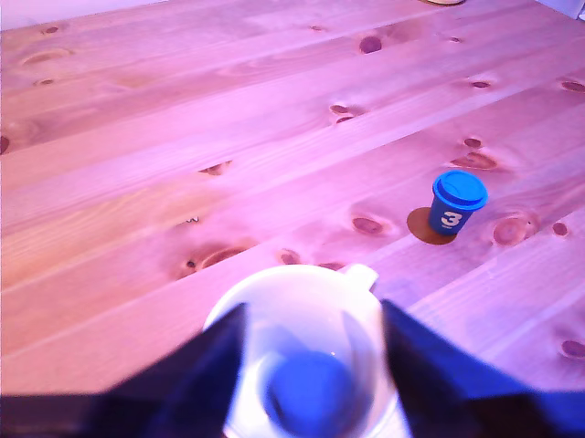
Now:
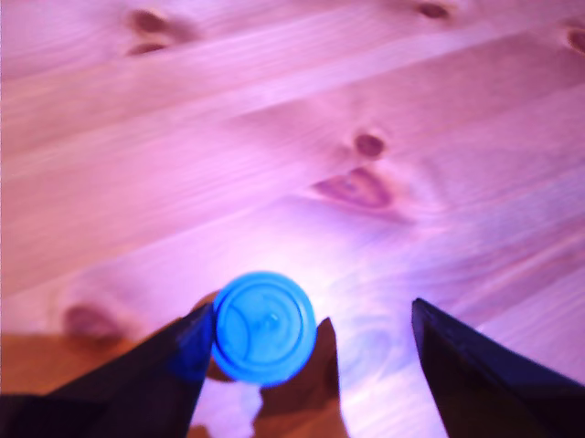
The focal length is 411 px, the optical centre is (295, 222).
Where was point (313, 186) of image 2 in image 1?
[451, 162]
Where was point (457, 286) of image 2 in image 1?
[550, 196]
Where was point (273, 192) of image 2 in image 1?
[431, 166]
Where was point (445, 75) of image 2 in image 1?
[500, 109]
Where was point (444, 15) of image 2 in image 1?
[487, 85]
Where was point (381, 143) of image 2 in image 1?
[479, 141]
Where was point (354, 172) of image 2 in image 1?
[470, 154]
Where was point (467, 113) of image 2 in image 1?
[520, 124]
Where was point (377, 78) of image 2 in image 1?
[463, 115]
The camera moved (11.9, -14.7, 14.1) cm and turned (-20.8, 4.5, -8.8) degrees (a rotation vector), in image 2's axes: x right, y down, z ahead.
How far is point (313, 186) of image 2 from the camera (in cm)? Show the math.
In image 1: (451, 162)
Lens distortion: small
With the camera's turn undone = (451, 162) rotated by (20.8, -4.5, 8.8) degrees = (451, 24)
Shift in y = 24 - 186 = -162 px
Pixels from centre = 24 - 222 = -198 px
Depth = (focal length * move down - pixels from centre * move ahead) / shift = (411 * (-14.7) - (-198) * 14.1) / (-162) = (-6041.7 - (-2791.8)) / (-162) = -3249.9 / (-162) = 20.1 cm
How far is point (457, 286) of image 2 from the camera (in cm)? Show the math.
In image 1: (550, 196)
Lens distortion: small
With the camera's turn undone = (550, 196) rotated by (20.8, -4.5, 8.8) degrees = (537, 81)
Shift in y = 81 - 286 = -205 px
Pixels from centre = 81 - 222 = -141 px
Depth = (focal length * move down - pixels from centre * move ahead) / shift = (411 * (-14.7) - (-141) * 14.1) / (-205) = (-6041.7 - (-1988.1)) / (-205) = -4053.6 / (-205) = 19.8 cm
